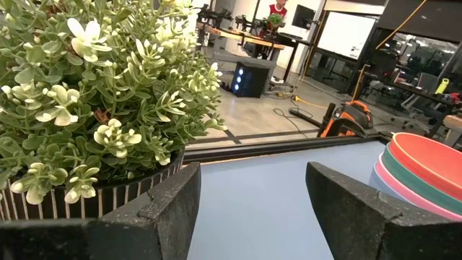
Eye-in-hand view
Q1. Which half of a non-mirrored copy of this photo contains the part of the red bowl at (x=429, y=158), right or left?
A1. Right.

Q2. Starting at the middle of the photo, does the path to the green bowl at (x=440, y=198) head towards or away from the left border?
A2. Away from.

